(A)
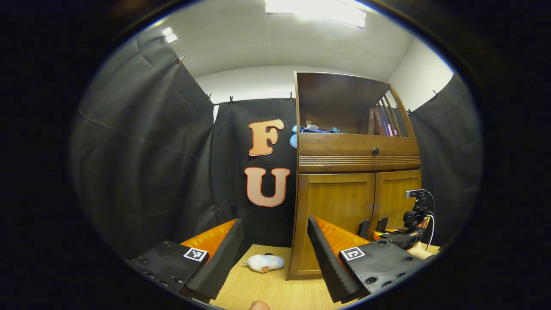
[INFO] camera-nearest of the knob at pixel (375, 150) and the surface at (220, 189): The knob at pixel (375, 150).
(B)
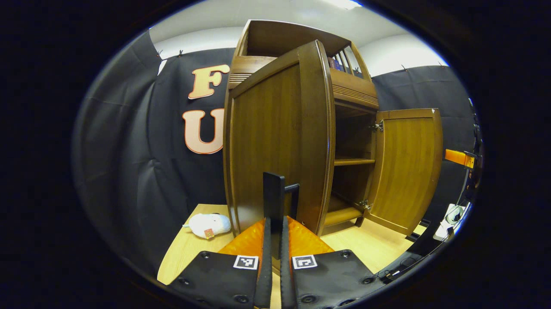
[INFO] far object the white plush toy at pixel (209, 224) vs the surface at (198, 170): The surface at (198, 170).
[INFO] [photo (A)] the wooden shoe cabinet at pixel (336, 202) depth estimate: 39.5 cm.
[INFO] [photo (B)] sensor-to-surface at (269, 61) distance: 33.0 cm.
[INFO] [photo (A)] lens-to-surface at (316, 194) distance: 40.8 cm.
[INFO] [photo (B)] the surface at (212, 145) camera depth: 80.7 cm.
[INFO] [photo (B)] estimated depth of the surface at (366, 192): 49.6 cm.
